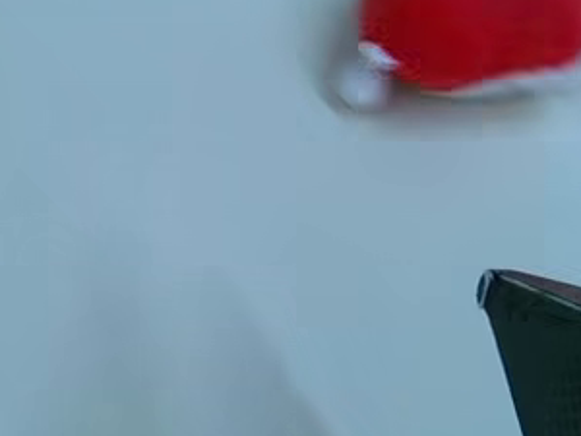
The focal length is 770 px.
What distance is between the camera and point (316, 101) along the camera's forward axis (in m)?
0.195

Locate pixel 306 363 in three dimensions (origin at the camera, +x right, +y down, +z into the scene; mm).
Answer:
(3, 28, 147)

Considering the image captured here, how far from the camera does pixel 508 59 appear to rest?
0.181 metres

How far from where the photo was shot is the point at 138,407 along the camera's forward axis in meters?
0.136

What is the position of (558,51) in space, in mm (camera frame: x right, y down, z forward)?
(59, -37, 183)

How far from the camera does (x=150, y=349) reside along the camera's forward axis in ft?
0.467

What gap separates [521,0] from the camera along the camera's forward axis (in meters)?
0.180

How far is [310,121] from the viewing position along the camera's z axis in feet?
0.626

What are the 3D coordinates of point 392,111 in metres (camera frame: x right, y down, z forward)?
(0.025, -0.027, 0.199)

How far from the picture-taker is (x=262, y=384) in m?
0.144

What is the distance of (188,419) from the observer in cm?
13.8

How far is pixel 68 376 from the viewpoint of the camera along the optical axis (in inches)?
5.34
